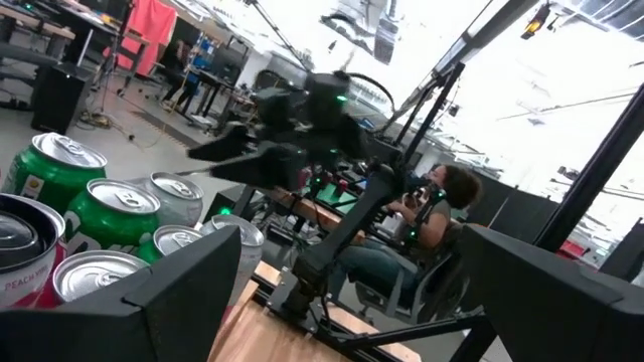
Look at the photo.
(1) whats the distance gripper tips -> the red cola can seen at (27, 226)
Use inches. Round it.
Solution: The gap from the gripper tips to the red cola can seen at (27, 226) is around 5 inches.
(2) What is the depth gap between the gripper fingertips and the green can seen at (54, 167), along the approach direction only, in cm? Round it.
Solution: The along-axis distance from the fingertips to the green can seen at (54, 167) works out to 15 centimeters.
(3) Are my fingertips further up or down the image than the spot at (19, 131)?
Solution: The fingertips are further down in the image.
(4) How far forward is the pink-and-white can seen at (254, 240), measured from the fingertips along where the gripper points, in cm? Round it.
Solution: The remaining forward travel before the fingers are even with the pink-and-white can seen at (254, 240) is 18 centimeters.
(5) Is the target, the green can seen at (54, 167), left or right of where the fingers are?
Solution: The green can seen at (54, 167) lies to the gripper's left.
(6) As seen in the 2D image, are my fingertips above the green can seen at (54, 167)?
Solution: No.
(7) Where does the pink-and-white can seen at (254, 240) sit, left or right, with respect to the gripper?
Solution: To grasp the pink-and-white can seen at (254, 240), the jaws have to slide left.
